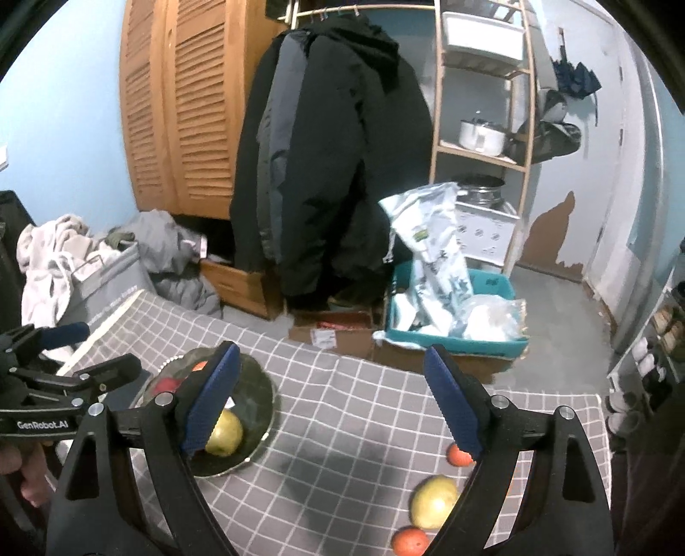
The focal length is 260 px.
Question: How much farther from the camera is the spot at pixel 283,59 than the spot at pixel 390,368, in cm? Just the number.
Answer: 6.9

Question: In terms of distance from the camera, by what margin does the spot at pixel 543,350 exceed the spot at pixel 279,201, in cm? Just the number.
Answer: 24.1

Question: From where the camera sits, does the spot at pixel 403,205 lie nearer than the spot at pixel 210,266? Write 1 for yes and 0 for no.
Answer: 1

